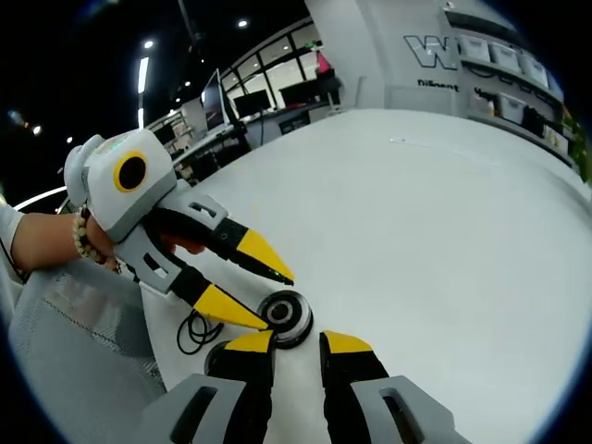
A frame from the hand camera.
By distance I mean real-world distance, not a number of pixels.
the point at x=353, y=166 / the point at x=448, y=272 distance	25 centimetres
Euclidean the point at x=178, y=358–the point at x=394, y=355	19 centimetres
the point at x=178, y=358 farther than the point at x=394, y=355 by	3 centimetres
